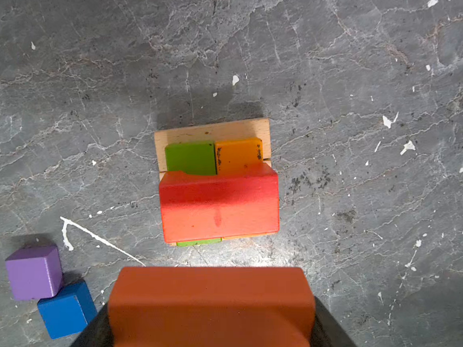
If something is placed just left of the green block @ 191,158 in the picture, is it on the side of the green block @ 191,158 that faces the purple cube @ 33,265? yes
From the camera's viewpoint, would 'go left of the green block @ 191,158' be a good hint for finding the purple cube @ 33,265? yes
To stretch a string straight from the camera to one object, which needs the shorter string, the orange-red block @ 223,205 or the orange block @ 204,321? the orange block
